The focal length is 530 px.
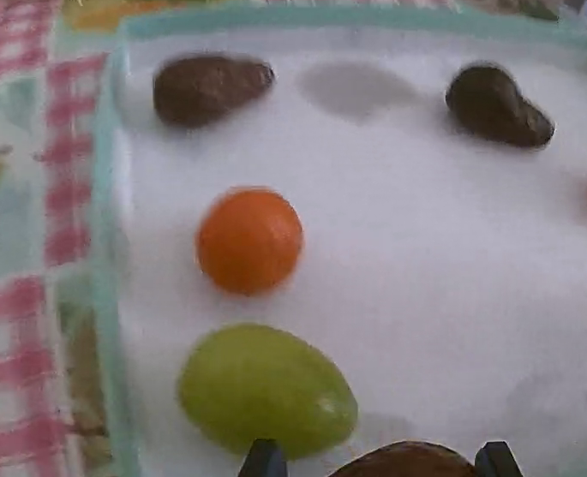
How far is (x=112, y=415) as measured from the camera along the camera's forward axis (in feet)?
0.432

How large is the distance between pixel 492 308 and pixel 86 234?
16.2 centimetres

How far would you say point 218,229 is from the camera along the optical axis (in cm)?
16.5

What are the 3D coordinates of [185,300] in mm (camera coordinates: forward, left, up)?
(183, 38, -21)

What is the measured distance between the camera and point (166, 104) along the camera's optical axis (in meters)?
0.208

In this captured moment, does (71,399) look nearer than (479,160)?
Yes

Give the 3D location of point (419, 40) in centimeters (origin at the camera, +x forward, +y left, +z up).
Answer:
(26.8, -6.5, 11.0)

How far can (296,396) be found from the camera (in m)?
0.137

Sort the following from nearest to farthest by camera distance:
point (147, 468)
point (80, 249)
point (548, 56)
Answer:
point (147, 468), point (80, 249), point (548, 56)

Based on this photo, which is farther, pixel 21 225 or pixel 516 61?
pixel 516 61

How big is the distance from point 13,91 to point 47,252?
0.105m

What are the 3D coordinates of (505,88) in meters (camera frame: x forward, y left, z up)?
(0.221, -0.094, 0.071)

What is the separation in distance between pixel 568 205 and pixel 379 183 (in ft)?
0.314

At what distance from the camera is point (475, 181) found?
229 mm

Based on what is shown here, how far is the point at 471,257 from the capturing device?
0.673ft

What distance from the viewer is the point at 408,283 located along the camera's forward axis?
196 mm

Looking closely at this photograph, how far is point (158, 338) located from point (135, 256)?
1.35 inches

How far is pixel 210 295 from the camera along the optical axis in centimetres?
18.5

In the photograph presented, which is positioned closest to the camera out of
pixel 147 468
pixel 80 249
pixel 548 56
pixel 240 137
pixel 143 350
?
pixel 147 468

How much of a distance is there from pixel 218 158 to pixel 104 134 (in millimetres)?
51

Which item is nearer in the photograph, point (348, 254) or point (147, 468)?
point (147, 468)

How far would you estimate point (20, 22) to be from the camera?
27.0cm

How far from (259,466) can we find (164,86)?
159 mm
